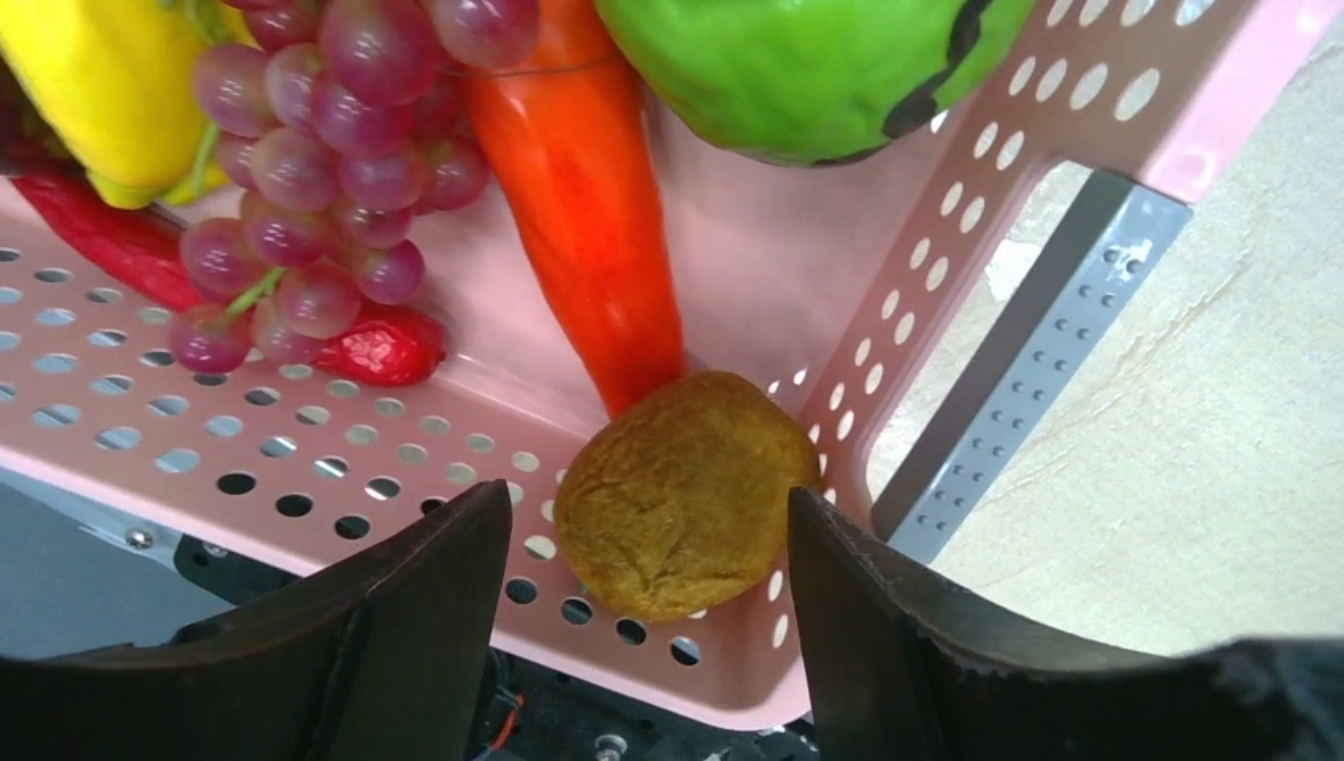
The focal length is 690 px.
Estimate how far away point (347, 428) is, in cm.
19.6
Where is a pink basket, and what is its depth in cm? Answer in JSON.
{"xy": [1030, 143], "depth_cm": 13.8}
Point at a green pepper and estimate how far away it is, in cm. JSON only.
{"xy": [809, 64], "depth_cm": 10.3}
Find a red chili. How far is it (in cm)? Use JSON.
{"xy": [143, 262], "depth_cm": 18.9}
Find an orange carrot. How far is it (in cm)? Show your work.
Location: (587, 206)
Endpoints: (520, 233), (653, 177)
Span in pixels = √((653 − 520)² + (233 − 177)²) = 144 px
Physical span ≈ 3.6 cm
Distance = focal length × physical span ÷ span in pixels = 690 × 3.6 ÷ 144 = 17.2 cm
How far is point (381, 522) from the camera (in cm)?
17.6
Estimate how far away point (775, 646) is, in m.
0.168
